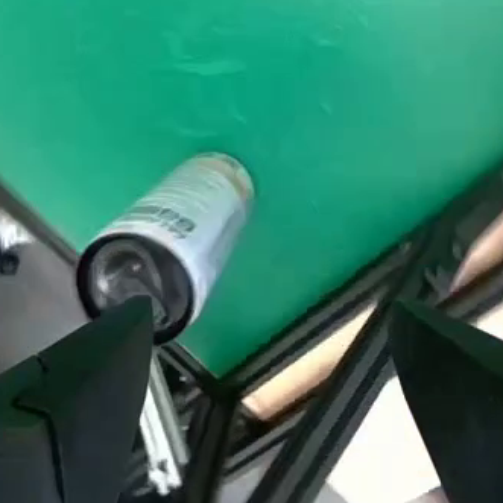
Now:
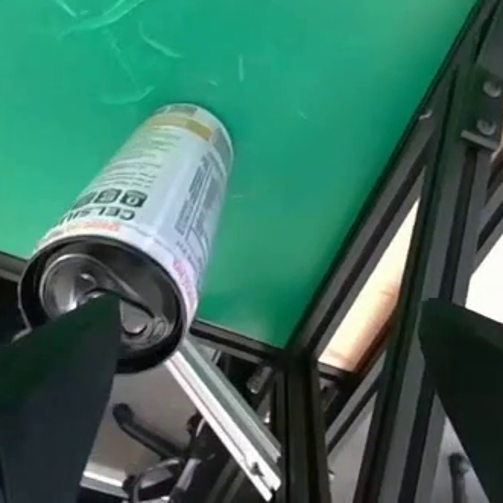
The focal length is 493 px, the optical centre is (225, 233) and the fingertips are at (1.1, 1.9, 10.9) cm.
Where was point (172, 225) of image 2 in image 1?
[206, 254]
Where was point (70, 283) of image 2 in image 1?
[118, 267]
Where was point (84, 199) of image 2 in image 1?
[148, 208]
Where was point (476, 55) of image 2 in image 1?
[457, 221]
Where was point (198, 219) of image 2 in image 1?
[219, 255]
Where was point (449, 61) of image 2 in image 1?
[437, 215]
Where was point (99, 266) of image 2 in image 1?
[145, 264]
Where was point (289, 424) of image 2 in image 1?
[203, 441]
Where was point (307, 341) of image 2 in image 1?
[241, 381]
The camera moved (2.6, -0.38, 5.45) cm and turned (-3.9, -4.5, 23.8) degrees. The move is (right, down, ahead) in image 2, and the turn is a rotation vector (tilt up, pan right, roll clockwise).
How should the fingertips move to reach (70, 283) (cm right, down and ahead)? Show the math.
Same point in image 1: (118, 267)
Lens distortion: small
Without the rotation = (118, 267) rotated by (3.9, 4.5, -23.8) degrees = (173, 266)
Disparity in x = 173 - 70 = 103 px
Pixels from centre = 173 - 225 = -52 px
Depth = (focal length * move right - pixels from centre * move ahead) / disparity = (493 * 2.6 - (-52) * 5.45) / 103 = (1281.8 - (-283.4)) / 103 = 1565.2 / 103 = 15.2 cm
Right of the camera = (x - centre x) * depth / focal length = (70 - 225) * 15.2 / 493 = -4.8 cm
Down from the camera = (y - centre y) * depth / focal length = (283 - 233) * 15.2 / 493 = 1.5 cm
Offset = (right, down, depth) - fingertips = (-4.8, 1.5, 15.2) - (1.1, 1.9, 10.9) = (-5.9, -0.4, 4.3) cm
Would closing now pinch that exact spot? no
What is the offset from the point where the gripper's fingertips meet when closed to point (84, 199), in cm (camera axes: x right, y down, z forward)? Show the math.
Same point in image 1: (148, 208)
Lens distortion: small
Without the rotation = (148, 208) rotated by (3.9, 4.5, -23.8) degrees = (176, 201)
Disparity in x = 176 - 84 = 92 px
Pixels from centre = 176 - 225 = -49 px
Depth = (focal length * move right - pixels from centre * move ahead) / disparity = (493 * 2.6 - (-49) * 5.45) / 92 = (1281.8 - (-267.05)) / 92 = 1548.85 / 92 = 16.8 cm
Right of the camera = (x - centre x) * depth / focal length = (84 - 225) * 16.8 / 493 = -4.8 cm
Down from the camera = (y - centre y) * depth / focal length = (199 - 233) * 16.8 / 493 = -1.2 cm
Offset = (right, down, depth) - fingertips = (-4.8, -1.2, 16.8) - (1.1, 1.9, 10.9) = (-5.9, -3.1, 5.9) cm
Would closing now pinch that exact spot? no
